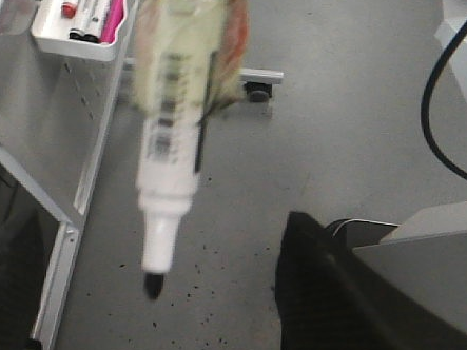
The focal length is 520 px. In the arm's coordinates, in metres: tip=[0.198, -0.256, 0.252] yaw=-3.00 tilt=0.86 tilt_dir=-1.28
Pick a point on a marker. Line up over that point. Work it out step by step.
Marker: pixel (172, 130)
Going straight down, the gripper lands at: (161, 249)
Error right in the image ≈ 0.004 m
Error up in the image ≈ 0.023 m
Image right, in the arm's axes = (cos(yaw), sin(yaw)) = (cos(-3.00), sin(-3.00)) = (-0.990, -0.141)
Image up, in the arm's axes = (-sin(yaw), cos(yaw)) = (0.141, -0.990)
Move = error right × image right + error up × image up = 0.004 × (-0.990, -0.141) + 0.023 × (0.141, -0.990) = (-0.001, -0.023) m
New position = tip + move = (0.198, -0.256) + (-0.001, -0.023) = (0.197, -0.279) m
Distance to move = √((-0.001)² + (-0.023)²) = 0.023 m
Already lined up (within 0.02 m)? 0.023 ≥ 0.02, so no
